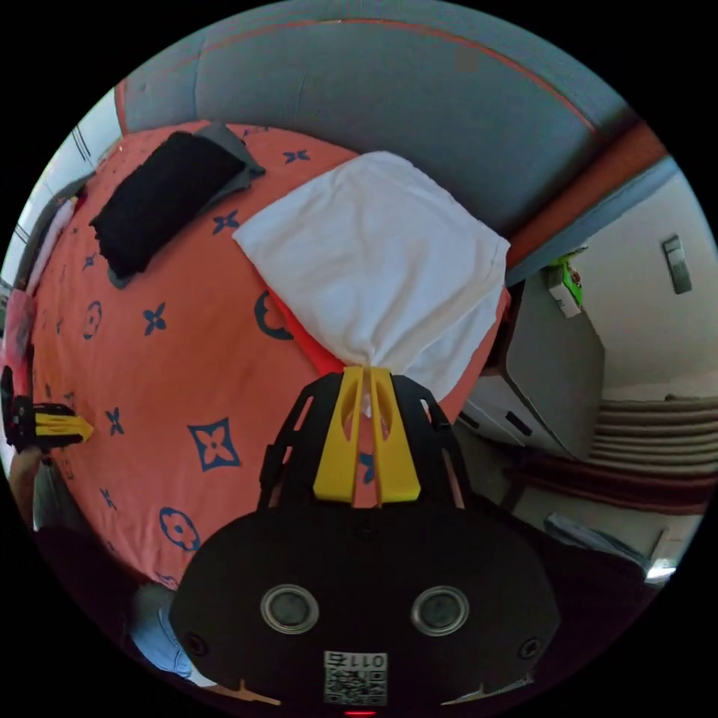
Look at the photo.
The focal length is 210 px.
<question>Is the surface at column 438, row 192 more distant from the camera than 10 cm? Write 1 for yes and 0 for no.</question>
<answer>1</answer>
